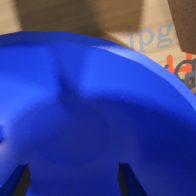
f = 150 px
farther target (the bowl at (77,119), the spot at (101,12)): The bowl at (77,119)
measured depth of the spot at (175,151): 9 centimeters
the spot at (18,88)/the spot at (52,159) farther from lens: The spot at (52,159)
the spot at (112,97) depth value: 10 centimeters
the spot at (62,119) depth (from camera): 12 centimeters
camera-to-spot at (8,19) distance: 9 centimeters
